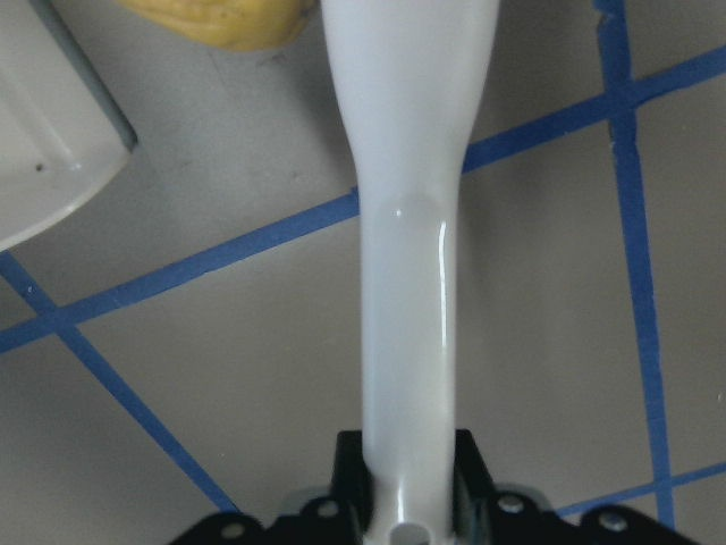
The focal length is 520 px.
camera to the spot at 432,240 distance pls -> 12.4 centimeters
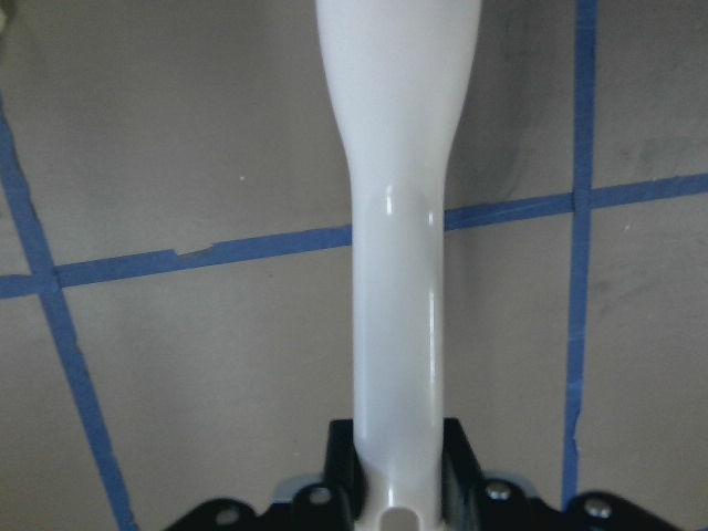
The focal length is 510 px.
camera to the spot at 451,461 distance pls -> 13.2 centimeters
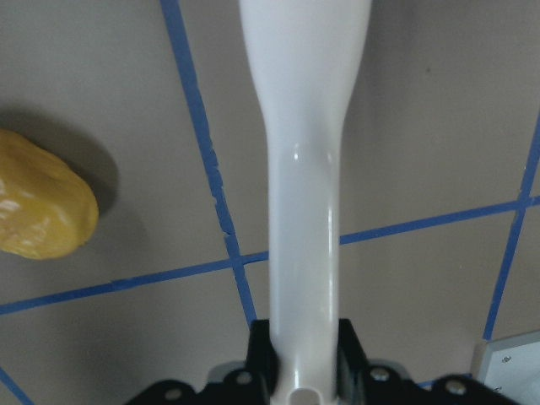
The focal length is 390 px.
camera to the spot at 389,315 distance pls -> 39.2 centimeters
